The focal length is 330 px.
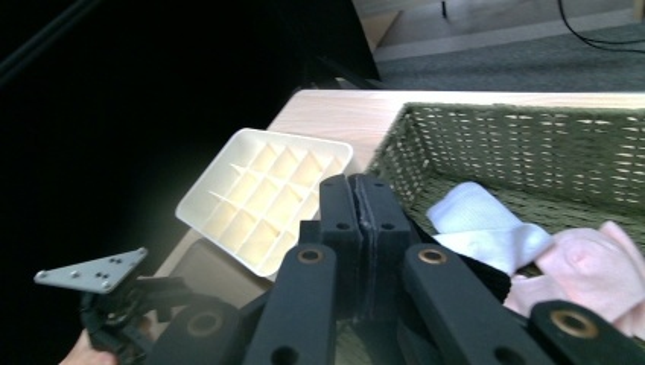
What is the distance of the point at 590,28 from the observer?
123.4 centimetres

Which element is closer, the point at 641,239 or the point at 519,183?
the point at 641,239

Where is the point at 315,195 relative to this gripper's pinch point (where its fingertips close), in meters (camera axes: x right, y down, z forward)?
(-0.017, 0.010, 0.349)

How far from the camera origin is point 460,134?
1.124ft

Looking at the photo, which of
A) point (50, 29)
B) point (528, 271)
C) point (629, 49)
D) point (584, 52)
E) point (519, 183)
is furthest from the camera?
point (584, 52)

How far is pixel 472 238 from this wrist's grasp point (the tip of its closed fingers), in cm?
24.3

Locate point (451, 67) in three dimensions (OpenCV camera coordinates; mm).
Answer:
(599, -529, 1515)

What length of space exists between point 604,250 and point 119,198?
1381 millimetres

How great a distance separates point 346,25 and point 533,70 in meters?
0.757

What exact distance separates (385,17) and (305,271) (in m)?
2.312

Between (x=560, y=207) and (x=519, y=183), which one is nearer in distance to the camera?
(x=560, y=207)

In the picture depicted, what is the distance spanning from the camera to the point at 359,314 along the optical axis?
8.7 centimetres

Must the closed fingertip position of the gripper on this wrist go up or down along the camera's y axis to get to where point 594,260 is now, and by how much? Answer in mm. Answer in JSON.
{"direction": "down", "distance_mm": 52}

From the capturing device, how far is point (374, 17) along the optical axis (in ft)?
6.877

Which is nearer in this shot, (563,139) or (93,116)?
(563,139)

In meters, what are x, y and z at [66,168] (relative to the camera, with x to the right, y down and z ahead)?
(-0.861, -0.049, 1.106)

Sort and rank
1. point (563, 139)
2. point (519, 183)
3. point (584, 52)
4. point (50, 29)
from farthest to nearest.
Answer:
point (584, 52)
point (50, 29)
point (519, 183)
point (563, 139)

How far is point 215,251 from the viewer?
0.563 m

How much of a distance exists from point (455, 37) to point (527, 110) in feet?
5.189

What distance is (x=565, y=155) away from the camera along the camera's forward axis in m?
0.286

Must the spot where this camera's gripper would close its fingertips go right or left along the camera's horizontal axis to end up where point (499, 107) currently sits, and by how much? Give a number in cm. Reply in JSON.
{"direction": "right", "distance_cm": 14.9}

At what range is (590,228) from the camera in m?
0.277

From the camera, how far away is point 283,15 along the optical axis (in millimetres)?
1472

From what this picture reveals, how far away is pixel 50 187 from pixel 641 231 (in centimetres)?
142.4

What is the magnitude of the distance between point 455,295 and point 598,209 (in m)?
0.337

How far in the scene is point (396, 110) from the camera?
0.540 m

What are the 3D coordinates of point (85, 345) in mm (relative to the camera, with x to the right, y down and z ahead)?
(-259, 180, 361)
